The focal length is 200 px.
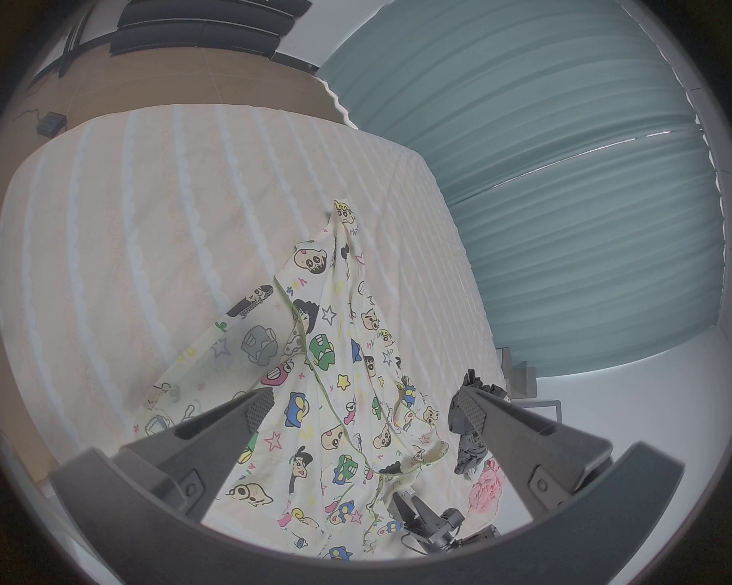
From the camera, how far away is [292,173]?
0.308m

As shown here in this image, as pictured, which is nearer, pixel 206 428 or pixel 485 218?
pixel 206 428

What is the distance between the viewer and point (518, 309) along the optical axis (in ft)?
4.102

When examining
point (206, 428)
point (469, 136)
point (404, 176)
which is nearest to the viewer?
point (206, 428)

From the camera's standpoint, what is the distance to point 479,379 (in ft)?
2.226

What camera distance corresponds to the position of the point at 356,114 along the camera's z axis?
4.019 ft

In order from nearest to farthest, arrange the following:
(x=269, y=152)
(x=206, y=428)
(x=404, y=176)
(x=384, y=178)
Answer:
(x=206, y=428) < (x=269, y=152) < (x=384, y=178) < (x=404, y=176)

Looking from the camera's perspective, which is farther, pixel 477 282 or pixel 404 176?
pixel 477 282

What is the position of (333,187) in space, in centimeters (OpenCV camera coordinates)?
(-6.5, -21.6, 37.6)

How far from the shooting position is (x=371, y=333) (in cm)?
33.9

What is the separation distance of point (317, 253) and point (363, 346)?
16.4cm

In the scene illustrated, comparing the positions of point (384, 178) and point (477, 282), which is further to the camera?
point (477, 282)

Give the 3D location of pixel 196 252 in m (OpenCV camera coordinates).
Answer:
(-0.194, -0.046, 0.181)

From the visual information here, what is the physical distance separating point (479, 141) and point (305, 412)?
1.495m

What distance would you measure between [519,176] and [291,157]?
128.7cm

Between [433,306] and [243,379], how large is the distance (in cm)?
51.7

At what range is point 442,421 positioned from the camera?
483mm

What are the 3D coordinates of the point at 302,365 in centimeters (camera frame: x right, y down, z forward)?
(-7.6, 8.8, 22.4)

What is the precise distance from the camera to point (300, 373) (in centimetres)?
21.8

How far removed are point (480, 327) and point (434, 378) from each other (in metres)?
0.613

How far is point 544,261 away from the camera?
1.011 m

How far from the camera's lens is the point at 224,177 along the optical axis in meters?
0.218

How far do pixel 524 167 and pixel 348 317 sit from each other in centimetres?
135.9
